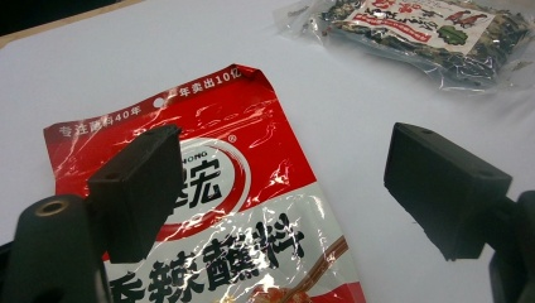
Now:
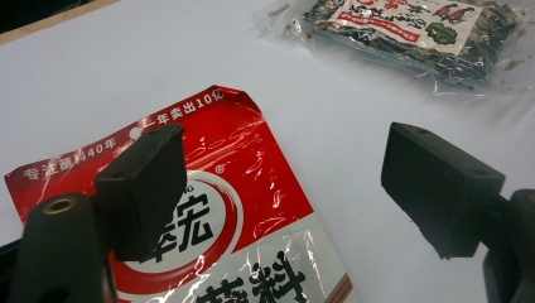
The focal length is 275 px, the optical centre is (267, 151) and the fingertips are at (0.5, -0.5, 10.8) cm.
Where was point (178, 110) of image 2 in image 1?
[199, 85]
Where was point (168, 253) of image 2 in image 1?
[179, 208]
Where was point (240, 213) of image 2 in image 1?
[248, 178]
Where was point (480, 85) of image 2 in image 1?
[486, 82]
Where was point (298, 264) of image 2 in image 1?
[298, 225]
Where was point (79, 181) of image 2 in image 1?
[106, 142]
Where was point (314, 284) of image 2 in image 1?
[312, 242]
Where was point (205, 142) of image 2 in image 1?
[220, 114]
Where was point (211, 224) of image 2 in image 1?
[220, 185]
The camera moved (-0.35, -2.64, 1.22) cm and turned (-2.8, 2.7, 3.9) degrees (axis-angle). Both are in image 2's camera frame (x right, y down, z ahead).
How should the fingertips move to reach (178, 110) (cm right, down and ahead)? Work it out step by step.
Match in image 1: (199, 85)
Lens distortion: small
With the camera's turn undone = (199, 85) rotated by (2.8, -2.7, -3.9) degrees = (179, 75)
Parallax in y = 75 - 110 = -35 px
Pixels from centre = 75 - 151 = -76 px
Depth = (focal length * move down - pixels from centre * move ahead) / parallax = (275 * (-2.64) - (-76) * 1.22) / (-35) = (-726 - (-92.72)) / (-35) = -633.28 / (-35) = 18.1 cm
Right of the camera = (x - centre x) * depth / focal length = (178 - 267) * 18.1 / 275 = -5.9 cm
Down from the camera = (y - centre y) * depth / focal length = (110 - 151) * 18.1 / 275 = -2.7 cm
Offset = (right, down, depth) - fingertips = (-5.9, -2.7, 18.1) - (0.5, -0.5, 10.8) = (-6.4, -2.2, 7.3) cm
Is that point where the fingertips would close? no
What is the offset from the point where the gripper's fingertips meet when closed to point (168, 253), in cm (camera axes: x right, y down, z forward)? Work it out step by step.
Match in image 1: (179, 208)
Lens distortion: small
With the camera's turn undone = (179, 208) rotated by (2.8, -2.7, -3.9) degrees = (169, 201)
Parallax in y = 201 - 253 = -52 px
Pixels from centre = 201 - 151 = 50 px
Depth = (focal length * move down - pixels from centre * move ahead) / parallax = (275 * (-2.64) - 50 * 1.22) / (-52) = (-726 - 61) / (-52) = -787 / (-52) = 15.1 cm
Right of the camera = (x - centre x) * depth / focal length = (168 - 267) * 15.1 / 275 = -5.4 cm
Down from the camera = (y - centre y) * depth / focal length = (253 - 151) * 15.1 / 275 = 5.6 cm
Offset = (right, down, depth) - fingertips = (-5.4, 5.6, 15.1) - (0.5, -0.5, 10.8) = (-5.9, 6.1, 4.3) cm
Is that point where the fingertips would close? no
